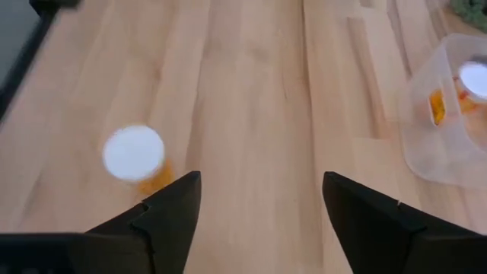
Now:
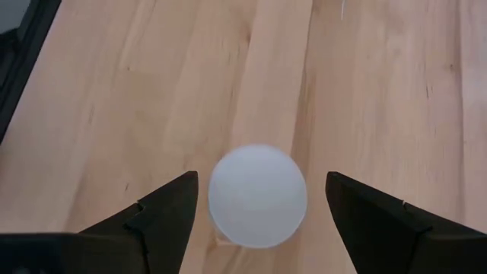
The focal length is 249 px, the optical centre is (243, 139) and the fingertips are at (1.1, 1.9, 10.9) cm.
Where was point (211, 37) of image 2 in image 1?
[133, 81]
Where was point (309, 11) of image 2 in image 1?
[200, 56]
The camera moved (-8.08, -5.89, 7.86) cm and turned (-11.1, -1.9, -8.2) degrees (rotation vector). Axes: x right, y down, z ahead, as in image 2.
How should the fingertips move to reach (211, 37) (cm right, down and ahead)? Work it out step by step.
In image 1: (133, 81)
Lens distortion: small
With the camera's turn undone = (133, 81) rotated by (11.1, 1.9, 8.2) degrees = (149, 12)
Shift in x = 149 - 211 = -62 px
Pixels from centre = 149 - 243 = -94 px
Depth = (focal length · move right - pixels from centre · move ahead) / shift = (249 · (-8.08) - (-94) · 7.86) / (-62) = (-2011.92 - (-738.84)) / (-62) = -1273.08 / (-62) = 20.5 cm
Right of the camera = (x - centre x) · depth / focal length = (211 - 243) · 20.5 / 249 = -2.6 cm
Down from the camera = (y - centre y) · depth / focal length = (37 - 139) · 20.5 / 249 = -8.4 cm
Offset = (right, down, depth) - fingertips = (-2.6, -8.4, 20.5) - (1.1, 1.9, 10.9) = (-3.7, -10.3, 9.6) cm
Would the fingertips close on that exact spot? no
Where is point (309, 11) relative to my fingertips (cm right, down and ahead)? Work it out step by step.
In image 1: (200, 56)
Lens distortion: small
With the camera's turn undone = (200, 56) rotated by (11.1, 1.9, 8.2) degrees = (222, -7)
Shift in x = 222 - 309 = -87 px
Pixels from centre = 222 - 243 = -21 px
Depth = (focal length · move right - pixels from centre · move ahead) / shift = (249 · (-8.08) - (-21) · 7.86) / (-87) = (-2011.92 - (-165.06)) / (-87) = -1846.86 / (-87) = 21.2 cm
Right of the camera = (x - centre x) · depth / focal length = (309 - 243) · 21.2 / 249 = 5.6 cm
Down from the camera = (y - centre y) · depth / focal length = (11 - 139) · 21.2 / 249 = -10.9 cm
Offset = (right, down, depth) - fingertips = (5.6, -10.9, 21.2) - (1.1, 1.9, 10.9) = (4.5, -12.8, 10.3) cm
Would the fingertips close on that exact spot? no
